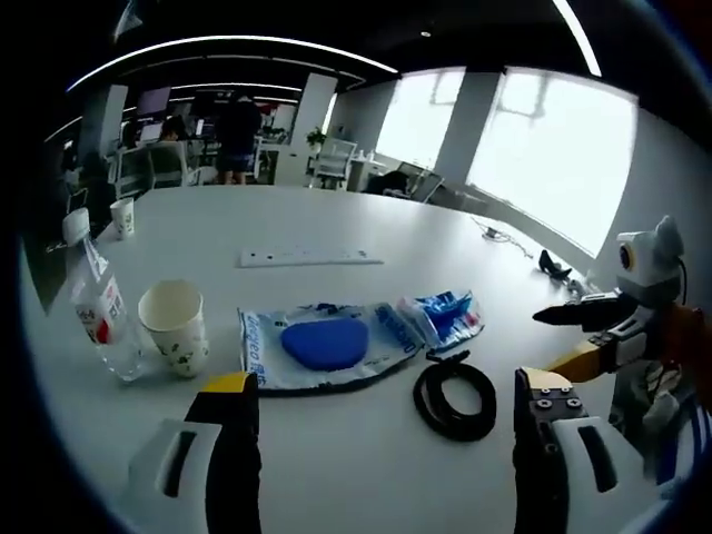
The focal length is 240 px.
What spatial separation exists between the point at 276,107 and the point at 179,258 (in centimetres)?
590.8

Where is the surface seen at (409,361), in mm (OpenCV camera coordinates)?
(39, 110, 286)

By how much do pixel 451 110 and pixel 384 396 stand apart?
357.7 cm

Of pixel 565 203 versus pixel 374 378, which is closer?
pixel 374 378

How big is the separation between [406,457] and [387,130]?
4.52 meters

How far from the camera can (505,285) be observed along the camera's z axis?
1.945 ft

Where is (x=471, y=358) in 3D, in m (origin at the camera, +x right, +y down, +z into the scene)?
(0.136, 0.124, 0.315)

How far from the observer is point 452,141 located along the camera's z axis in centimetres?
264.2

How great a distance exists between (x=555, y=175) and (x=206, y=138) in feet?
13.23

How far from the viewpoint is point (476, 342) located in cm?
35.2

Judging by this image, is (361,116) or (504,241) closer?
(504,241)

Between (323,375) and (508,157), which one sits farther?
(508,157)

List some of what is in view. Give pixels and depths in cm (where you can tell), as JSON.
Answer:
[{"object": "coiled black cable", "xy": [455, 395]}, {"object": "flat pouch", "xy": [323, 347], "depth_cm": 25.3}, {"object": "blue wipes pack", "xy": [445, 317], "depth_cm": 35.4}, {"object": "water bottle", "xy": [102, 306]}, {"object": "paper cup", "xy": [176, 323]}, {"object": "white worktop", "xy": [334, 228], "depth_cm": 58.5}]

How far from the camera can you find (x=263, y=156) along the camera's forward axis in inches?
98.80

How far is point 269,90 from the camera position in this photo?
12.762 feet

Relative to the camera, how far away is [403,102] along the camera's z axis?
11.027ft

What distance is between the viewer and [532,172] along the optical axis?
1870mm

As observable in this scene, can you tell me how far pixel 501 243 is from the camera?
1003 millimetres
